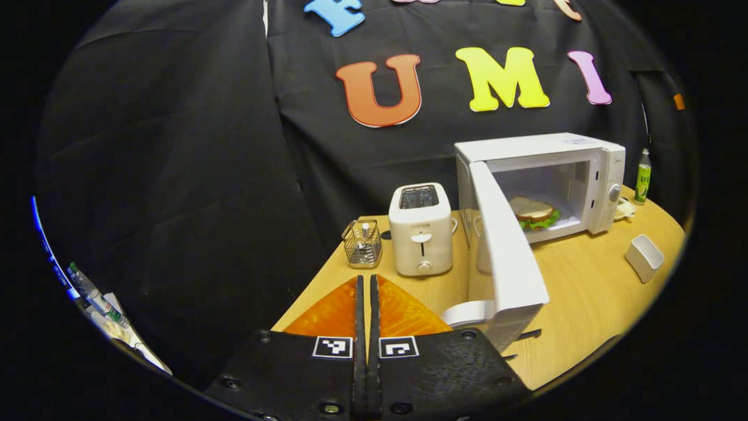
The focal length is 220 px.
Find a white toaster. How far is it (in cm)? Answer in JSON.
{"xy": [421, 223], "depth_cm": 36.9}
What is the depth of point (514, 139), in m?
0.519
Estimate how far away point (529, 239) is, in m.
0.388
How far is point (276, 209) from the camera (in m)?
0.713
